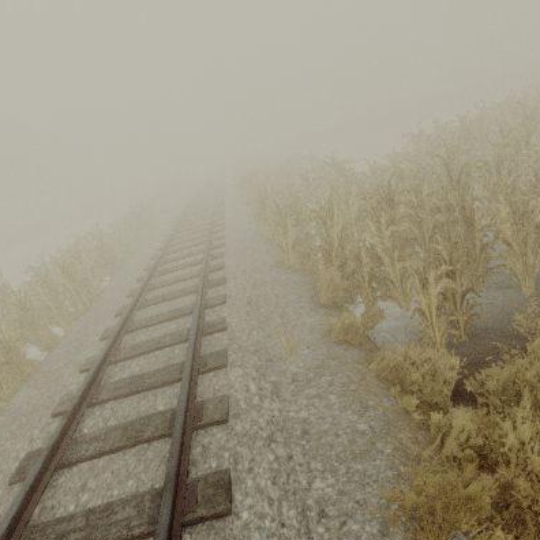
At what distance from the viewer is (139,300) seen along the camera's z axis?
9568 mm

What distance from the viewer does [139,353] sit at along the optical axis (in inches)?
270

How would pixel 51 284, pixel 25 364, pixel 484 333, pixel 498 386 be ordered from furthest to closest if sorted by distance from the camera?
pixel 51 284 → pixel 25 364 → pixel 484 333 → pixel 498 386

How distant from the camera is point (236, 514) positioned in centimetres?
339

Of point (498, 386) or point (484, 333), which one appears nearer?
point (498, 386)

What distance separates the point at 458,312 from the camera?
19.8ft

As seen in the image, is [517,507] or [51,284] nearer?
[517,507]

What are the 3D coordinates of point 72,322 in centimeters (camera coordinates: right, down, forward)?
(-460, 123, 987)

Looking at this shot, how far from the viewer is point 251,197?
1820 cm

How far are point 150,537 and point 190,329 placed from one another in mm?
4007

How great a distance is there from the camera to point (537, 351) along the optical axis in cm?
457

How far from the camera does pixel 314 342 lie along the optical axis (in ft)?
20.0

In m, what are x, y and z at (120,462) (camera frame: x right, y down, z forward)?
(-1.56, 2.01, 4.39)

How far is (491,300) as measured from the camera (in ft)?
23.1

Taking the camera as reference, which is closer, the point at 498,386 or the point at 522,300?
the point at 498,386

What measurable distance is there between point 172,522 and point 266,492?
2.58 ft

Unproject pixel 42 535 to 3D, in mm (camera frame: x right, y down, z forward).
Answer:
(-1986, 2317, 3623)

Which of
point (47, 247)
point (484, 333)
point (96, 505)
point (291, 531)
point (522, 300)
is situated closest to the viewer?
point (291, 531)

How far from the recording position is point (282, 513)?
11.1ft

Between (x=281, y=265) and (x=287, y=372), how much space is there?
4.72 metres
